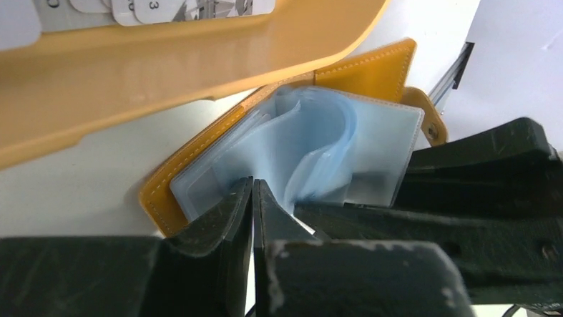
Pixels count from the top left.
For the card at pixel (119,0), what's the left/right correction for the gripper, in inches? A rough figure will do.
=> Something like 1 in to the left.
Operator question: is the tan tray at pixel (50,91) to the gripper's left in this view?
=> Yes
